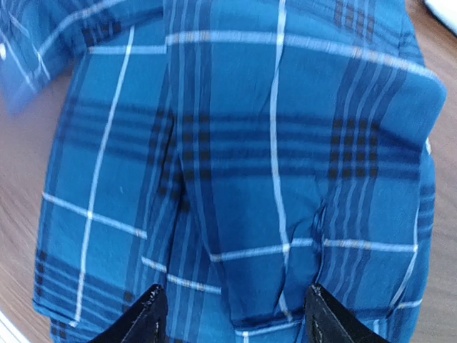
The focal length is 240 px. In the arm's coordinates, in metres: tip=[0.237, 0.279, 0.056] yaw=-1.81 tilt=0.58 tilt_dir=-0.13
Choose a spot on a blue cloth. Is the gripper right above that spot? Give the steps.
Blue cloth: pixel (33, 66)
Where the gripper would land: (240, 276)
Gap right in the picture ≈ -0.175 m
Gap up in the picture ≈ 0.155 m
Picture right, in the arm's axes = (cos(yaw), sin(yaw)) = (cos(-1.81), sin(-1.81)) = (-0.237, -0.972)
Picture up, in the arm's axes = (-sin(yaw), cos(yaw)) = (0.972, -0.237)
Move = gap right · picture right + gap up · picture up = -0.175 · (-0.237, -0.972) + 0.155 · (0.972, -0.237) = (0.192, 0.133) m
Target = tip + move = (0.237, 0.279) + (0.192, 0.133) = (0.429, 0.412) m
Length of the move = √(0.192² + 0.133²) = 0.234 m
Lined up (within 0.02 m)? 0.234 ≥ 0.02, so no
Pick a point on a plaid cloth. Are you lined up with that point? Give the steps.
Plaid cloth: pixel (240, 161)
Where the gripper would land: (240, 276)
Gap right in the picture ≈ 0.000 m
Gap up in the picture ≈ 0.066 m
Picture right, in the arm's axes = (cos(yaw), sin(yaw)) = (cos(-1.81), sin(-1.81)) = (-0.237, -0.972)
Picture up, in the arm's axes = (-sin(yaw), cos(yaw)) = (0.972, -0.237)
Move = gap right · picture right + gap up · picture up = 0.000 · (-0.237, -0.972) + 0.066 · (0.972, -0.237) = (0.064, -0.016) m
Target = tip + move = (0.237, 0.279) + (0.064, -0.016) = (0.301, 0.263) m
Length of the move = √(0.064² + (-0.016)²) = 0.066 m
Lined up (within 0.02 m)? 0.066 ≥ 0.02, so no
